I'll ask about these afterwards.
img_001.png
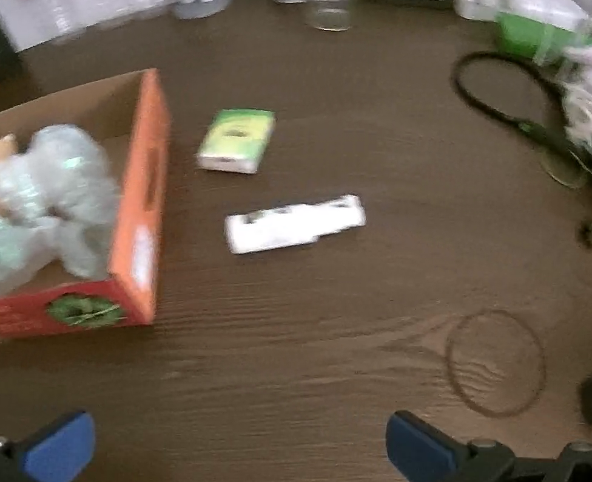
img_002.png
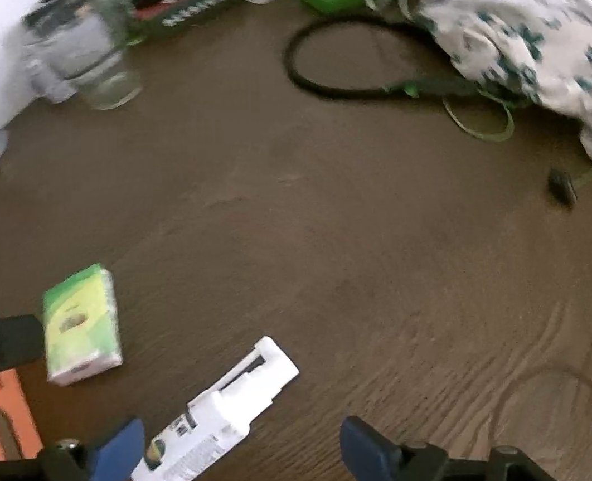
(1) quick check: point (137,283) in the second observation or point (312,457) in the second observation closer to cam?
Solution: Point (312,457) in the second observation.
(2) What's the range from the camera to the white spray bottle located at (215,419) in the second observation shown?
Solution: 17.3 centimetres.
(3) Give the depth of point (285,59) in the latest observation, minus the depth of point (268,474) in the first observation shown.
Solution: 8.9 centimetres.
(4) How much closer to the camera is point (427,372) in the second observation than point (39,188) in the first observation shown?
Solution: 12.9 centimetres.
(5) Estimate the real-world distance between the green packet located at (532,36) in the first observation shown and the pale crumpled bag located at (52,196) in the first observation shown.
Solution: 55.4 centimetres.
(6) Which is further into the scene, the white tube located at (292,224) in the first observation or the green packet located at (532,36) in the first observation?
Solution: The green packet.
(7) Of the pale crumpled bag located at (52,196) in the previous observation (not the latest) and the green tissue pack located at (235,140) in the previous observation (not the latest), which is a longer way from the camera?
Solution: The green tissue pack.
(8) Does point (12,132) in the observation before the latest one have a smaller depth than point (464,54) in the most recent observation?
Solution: No.
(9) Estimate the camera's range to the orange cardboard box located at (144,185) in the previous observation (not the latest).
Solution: 33.0 centimetres.
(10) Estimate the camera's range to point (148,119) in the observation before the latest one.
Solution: 35.2 centimetres.
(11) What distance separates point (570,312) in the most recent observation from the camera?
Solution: 19.5 centimetres.
